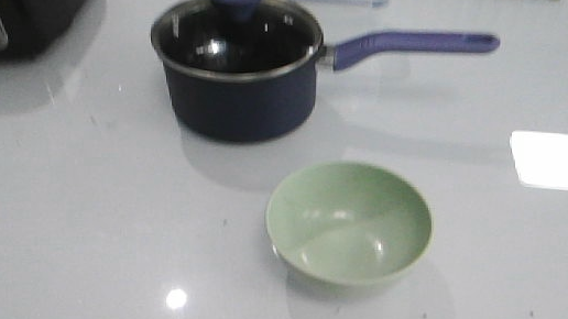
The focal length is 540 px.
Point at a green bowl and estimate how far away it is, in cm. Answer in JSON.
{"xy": [348, 222], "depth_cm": 50.3}
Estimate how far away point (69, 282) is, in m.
0.451
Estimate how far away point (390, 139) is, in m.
0.590
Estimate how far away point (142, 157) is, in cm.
55.5
